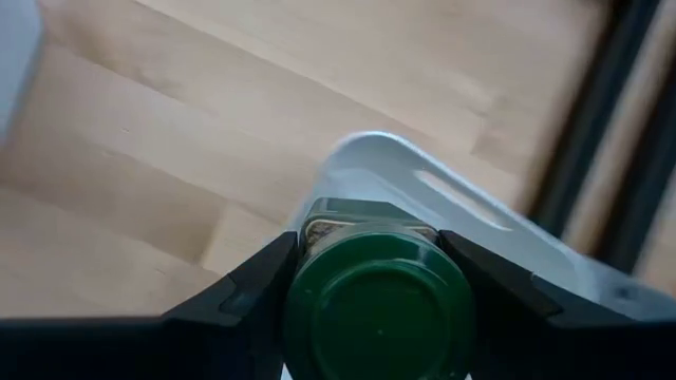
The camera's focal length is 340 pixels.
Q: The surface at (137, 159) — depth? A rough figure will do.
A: Roughly 22 centimeters from the viewpoint.
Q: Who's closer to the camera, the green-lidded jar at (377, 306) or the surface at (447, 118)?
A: The green-lidded jar at (377, 306) is closest.
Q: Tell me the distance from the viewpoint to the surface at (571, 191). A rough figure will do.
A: It's 22 centimeters away.
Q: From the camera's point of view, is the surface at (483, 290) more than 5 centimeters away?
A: Yes.
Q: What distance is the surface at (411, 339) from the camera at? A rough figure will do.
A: Close to 7 centimeters.
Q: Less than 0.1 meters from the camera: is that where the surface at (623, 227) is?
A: No.
